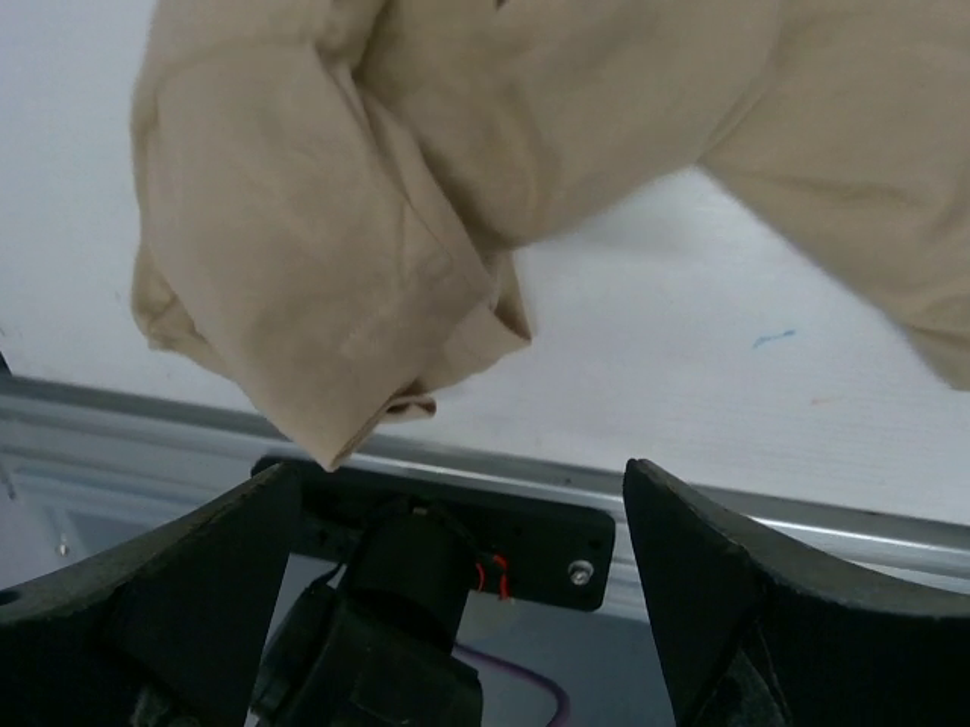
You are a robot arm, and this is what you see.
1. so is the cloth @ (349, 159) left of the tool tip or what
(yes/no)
Yes
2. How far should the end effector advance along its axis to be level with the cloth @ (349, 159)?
2.9in
